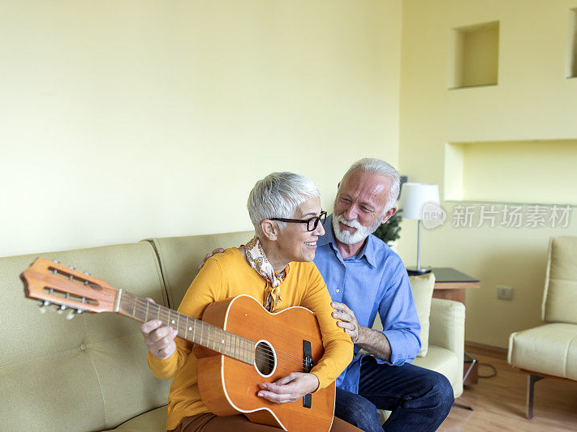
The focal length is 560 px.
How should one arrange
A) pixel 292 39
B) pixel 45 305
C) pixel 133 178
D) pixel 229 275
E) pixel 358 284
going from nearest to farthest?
pixel 45 305 → pixel 229 275 → pixel 358 284 → pixel 133 178 → pixel 292 39

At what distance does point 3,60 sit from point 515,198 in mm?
3598

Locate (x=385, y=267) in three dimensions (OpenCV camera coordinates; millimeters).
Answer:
(378, 199, 2166)

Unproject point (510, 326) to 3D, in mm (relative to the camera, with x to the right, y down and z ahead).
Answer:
(1655, 822, 4167)

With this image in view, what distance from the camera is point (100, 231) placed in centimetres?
238

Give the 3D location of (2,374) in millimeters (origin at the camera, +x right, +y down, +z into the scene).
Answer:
(-840, 468, 1615)

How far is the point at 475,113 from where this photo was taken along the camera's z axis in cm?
422

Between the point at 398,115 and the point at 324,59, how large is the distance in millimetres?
1142

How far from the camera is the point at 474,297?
4346 mm

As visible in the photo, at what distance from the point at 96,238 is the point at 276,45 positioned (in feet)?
5.43

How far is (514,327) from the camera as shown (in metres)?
4.15

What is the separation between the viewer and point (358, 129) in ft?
13.5

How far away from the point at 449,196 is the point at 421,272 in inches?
38.2

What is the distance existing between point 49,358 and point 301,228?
0.89 m

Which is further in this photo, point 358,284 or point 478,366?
point 478,366

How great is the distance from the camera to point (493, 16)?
411 cm

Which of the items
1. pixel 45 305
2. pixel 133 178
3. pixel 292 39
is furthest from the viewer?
pixel 292 39

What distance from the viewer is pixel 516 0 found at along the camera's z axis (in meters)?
4.01

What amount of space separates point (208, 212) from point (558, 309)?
7.32 ft

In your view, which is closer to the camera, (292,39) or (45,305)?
(45,305)

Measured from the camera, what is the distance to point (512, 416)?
10.3ft

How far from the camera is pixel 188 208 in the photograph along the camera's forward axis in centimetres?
281

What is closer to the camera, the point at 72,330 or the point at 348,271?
the point at 72,330
